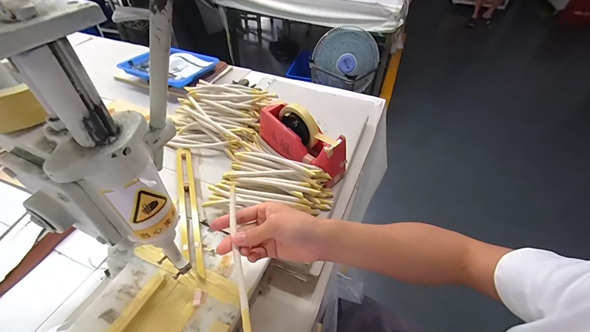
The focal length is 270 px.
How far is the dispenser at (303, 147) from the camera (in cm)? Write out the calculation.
Opposite edges: (260, 110), (346, 170)
True size ≈ 21.5 cm
Apparent size = √((346 - 260)² + (170 - 110)²) = 105 px
Depth = focal length · true size / apparent size = 270 · 21.5 / 105 = 55.3 cm
